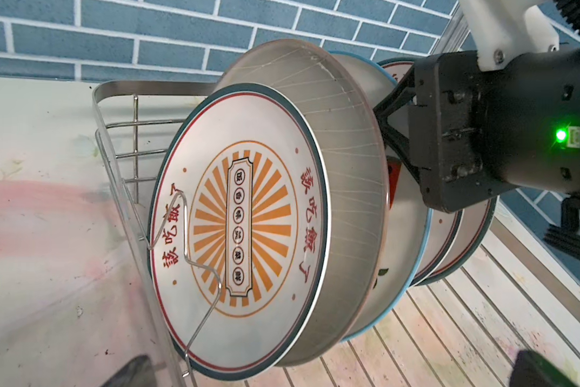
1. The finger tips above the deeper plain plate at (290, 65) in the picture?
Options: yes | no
no
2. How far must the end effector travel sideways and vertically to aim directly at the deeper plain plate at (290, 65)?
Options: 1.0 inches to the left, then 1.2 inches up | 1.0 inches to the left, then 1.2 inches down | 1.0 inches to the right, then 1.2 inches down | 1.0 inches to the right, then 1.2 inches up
1.0 inches to the left, then 1.2 inches up
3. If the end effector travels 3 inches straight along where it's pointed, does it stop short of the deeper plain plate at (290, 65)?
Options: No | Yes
Yes
